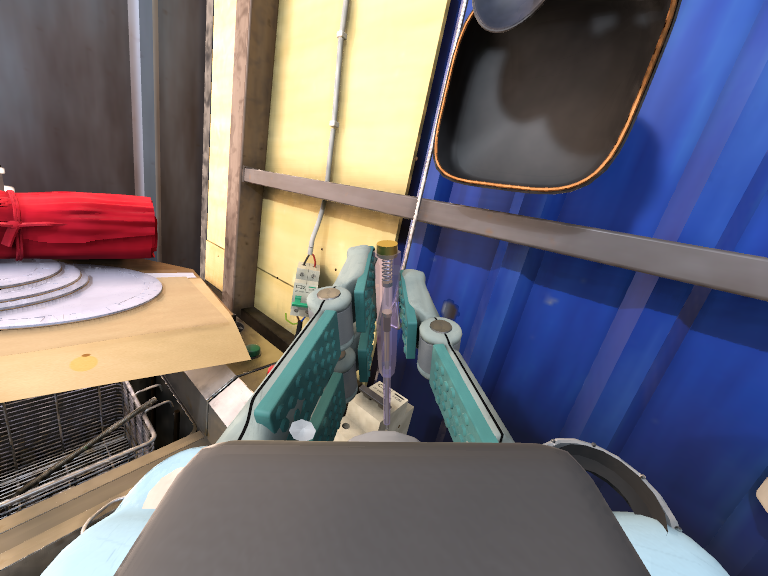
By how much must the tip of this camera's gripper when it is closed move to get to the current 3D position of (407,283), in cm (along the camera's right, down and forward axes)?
(1.0, -0.8, -0.5)

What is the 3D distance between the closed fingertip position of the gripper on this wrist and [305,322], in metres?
0.433

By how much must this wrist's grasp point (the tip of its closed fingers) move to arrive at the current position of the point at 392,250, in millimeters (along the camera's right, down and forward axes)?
(3, -24, -6)

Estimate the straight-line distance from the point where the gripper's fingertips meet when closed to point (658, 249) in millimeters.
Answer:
212

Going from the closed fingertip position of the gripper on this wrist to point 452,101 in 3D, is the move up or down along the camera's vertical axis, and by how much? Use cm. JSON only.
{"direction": "up", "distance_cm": 17.4}

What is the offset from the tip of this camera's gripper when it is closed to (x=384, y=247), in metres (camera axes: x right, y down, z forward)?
(-0.001, -0.025, -0.007)

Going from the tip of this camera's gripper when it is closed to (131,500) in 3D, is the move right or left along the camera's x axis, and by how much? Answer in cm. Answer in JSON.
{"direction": "left", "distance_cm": 3.7}

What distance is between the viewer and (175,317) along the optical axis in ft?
1.226

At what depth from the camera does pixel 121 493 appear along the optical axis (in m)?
0.264

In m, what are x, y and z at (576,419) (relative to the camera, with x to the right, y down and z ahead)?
(0.205, 0.140, 0.294)

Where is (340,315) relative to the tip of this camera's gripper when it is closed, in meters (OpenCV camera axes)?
(-0.015, 0.002, -0.044)

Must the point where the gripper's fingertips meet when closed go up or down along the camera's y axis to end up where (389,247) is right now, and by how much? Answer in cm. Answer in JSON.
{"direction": "up", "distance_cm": 2.5}

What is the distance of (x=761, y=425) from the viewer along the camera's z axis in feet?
0.733

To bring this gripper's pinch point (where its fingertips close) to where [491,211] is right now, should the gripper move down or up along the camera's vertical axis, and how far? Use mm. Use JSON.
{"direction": "up", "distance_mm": 80}

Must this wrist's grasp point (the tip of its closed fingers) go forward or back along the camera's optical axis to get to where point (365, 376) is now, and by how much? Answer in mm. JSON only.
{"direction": "back", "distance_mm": 19}

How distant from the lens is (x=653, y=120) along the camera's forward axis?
0.243 metres

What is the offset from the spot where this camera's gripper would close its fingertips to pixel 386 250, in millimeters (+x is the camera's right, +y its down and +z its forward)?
(0, -23, -7)
